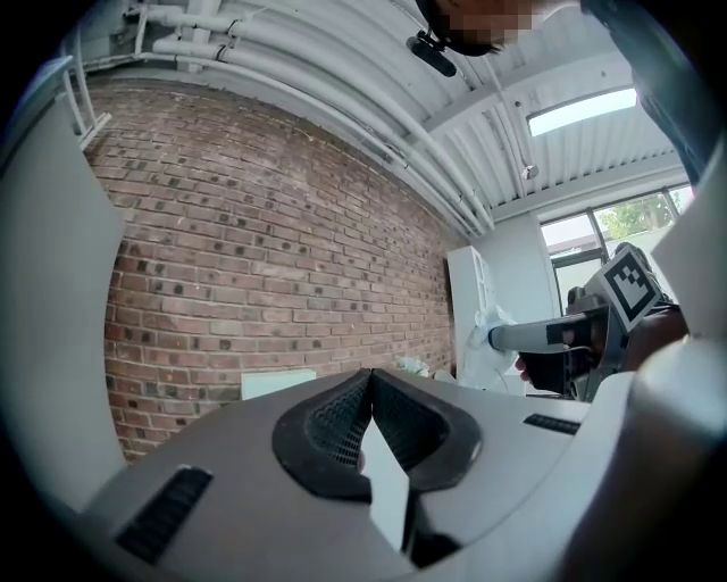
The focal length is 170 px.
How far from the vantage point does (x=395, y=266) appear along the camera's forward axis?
1.131 m

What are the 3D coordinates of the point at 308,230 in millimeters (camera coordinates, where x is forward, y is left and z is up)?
(757, 264, 276)

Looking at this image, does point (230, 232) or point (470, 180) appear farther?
point (470, 180)

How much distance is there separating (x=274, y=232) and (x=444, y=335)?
4.989 feet

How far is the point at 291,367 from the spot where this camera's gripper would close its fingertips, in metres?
0.643

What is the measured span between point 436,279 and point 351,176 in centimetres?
110.0

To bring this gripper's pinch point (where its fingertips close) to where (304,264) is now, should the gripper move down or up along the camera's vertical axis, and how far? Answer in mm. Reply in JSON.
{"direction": "up", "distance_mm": 163}

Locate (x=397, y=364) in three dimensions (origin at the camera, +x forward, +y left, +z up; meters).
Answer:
(1.000, -0.197, -0.465)

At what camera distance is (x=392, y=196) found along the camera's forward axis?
1261 mm

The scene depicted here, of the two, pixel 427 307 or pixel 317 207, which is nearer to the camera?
pixel 317 207

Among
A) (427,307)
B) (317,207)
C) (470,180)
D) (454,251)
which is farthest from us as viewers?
(470,180)

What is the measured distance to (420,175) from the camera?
4.489 ft

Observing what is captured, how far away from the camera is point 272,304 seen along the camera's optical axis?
0.613 metres

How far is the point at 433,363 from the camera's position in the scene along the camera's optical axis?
1.274 metres

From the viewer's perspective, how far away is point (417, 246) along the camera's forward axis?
136.5cm

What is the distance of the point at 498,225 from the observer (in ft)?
7.244

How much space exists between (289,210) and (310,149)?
480 millimetres

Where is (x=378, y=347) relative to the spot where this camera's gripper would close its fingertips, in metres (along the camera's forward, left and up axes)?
(0.817, -0.069, -0.272)

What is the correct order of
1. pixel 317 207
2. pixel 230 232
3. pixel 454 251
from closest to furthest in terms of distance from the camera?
pixel 230 232 < pixel 317 207 < pixel 454 251

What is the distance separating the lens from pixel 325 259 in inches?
31.37

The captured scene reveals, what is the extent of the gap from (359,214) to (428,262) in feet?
2.574

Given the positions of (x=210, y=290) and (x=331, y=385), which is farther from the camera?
(x=210, y=290)

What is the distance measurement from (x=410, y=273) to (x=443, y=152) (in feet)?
3.344

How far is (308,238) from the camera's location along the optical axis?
75.3 centimetres

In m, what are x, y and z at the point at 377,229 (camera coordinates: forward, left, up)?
(1.073, -0.082, 0.389)

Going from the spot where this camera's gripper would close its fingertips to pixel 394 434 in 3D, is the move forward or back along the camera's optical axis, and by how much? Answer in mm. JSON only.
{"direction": "back", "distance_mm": 30}

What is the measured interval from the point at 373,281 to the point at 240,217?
72.1 centimetres
